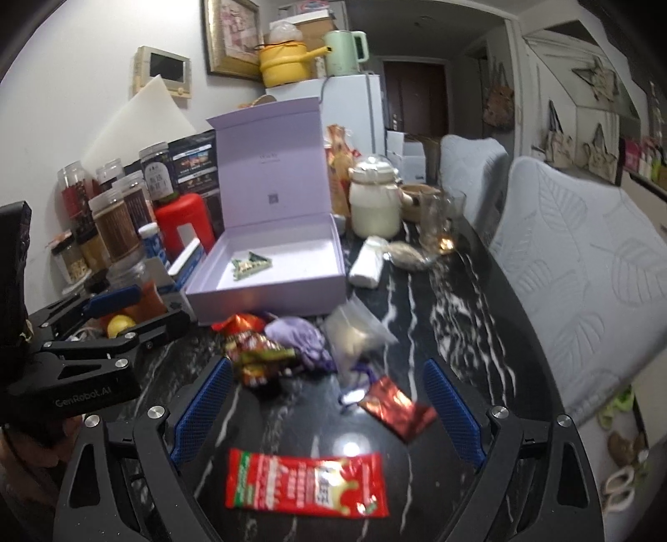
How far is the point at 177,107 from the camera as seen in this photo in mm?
508

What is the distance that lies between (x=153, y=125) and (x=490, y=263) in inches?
32.58

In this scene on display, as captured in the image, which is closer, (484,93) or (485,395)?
(485,395)

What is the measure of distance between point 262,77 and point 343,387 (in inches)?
52.52

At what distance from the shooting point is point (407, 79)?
271.8 cm

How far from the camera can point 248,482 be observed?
0.16 meters

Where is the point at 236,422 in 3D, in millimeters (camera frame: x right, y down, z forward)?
(-93, 141, 222)

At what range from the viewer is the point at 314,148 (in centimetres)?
45.6

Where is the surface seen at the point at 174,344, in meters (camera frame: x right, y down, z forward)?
(-0.224, 0.087, 0.319)

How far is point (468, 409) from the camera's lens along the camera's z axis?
72mm

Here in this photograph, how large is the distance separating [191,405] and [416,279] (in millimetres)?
366

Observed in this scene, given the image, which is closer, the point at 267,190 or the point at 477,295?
the point at 477,295

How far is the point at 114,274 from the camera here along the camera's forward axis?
0.29 metres

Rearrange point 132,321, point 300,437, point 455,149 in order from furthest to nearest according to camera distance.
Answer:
point 455,149
point 132,321
point 300,437

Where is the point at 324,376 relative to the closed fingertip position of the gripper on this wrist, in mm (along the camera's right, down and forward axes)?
(-5, 62, 135)

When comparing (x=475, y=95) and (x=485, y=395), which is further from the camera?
(x=475, y=95)

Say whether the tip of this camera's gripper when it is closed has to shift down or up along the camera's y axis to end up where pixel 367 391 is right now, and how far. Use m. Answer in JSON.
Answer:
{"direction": "down", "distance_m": 0.068}

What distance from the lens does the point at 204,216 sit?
0.42 m

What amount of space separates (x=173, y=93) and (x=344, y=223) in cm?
63.3

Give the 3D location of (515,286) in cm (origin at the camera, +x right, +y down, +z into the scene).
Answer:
(34.7, 0.3, 38.4)

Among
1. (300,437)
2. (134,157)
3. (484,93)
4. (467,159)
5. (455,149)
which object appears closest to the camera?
(300,437)

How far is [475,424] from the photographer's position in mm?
65

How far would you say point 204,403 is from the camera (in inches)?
3.20

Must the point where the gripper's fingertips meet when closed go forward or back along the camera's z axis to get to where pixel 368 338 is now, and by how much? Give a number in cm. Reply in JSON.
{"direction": "forward", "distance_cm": 11.8}

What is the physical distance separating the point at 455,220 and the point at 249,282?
368 millimetres

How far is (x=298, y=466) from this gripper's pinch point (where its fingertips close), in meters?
0.13

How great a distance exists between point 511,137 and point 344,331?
2.23 m
